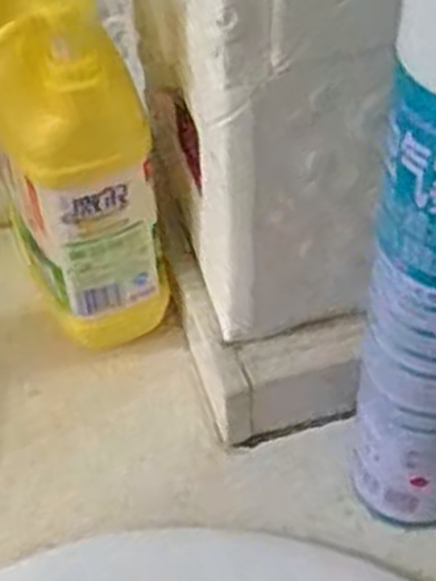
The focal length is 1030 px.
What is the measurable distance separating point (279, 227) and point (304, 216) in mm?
13

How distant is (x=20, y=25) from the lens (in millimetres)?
453

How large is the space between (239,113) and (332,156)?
0.057 metres

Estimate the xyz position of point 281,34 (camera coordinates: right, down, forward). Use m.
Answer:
(0.025, -0.103, 0.415)

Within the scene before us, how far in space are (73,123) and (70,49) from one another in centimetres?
3.7

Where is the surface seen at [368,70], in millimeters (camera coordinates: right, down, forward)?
(65, -95, 444)

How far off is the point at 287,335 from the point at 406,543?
0.413 feet

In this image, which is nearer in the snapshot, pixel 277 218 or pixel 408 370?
pixel 408 370

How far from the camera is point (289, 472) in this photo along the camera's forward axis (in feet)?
1.873

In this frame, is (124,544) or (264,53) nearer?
(264,53)

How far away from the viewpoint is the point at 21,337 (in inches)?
24.91

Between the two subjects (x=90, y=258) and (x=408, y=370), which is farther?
(x=90, y=258)

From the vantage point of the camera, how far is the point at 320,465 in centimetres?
57.2

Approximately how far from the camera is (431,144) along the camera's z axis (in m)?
0.353

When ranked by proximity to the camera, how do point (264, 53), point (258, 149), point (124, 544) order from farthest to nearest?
point (124, 544) → point (258, 149) → point (264, 53)

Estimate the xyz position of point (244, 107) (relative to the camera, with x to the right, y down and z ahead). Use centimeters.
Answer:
(1.1, -7.8, 44.1)

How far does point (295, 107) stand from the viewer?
0.447 metres

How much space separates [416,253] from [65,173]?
18.9cm

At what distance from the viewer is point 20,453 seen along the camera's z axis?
0.581 metres

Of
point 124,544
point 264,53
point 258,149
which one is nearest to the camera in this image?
point 264,53

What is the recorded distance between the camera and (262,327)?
0.559m

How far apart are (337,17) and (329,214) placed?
0.115 meters

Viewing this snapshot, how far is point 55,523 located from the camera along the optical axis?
55.1 cm
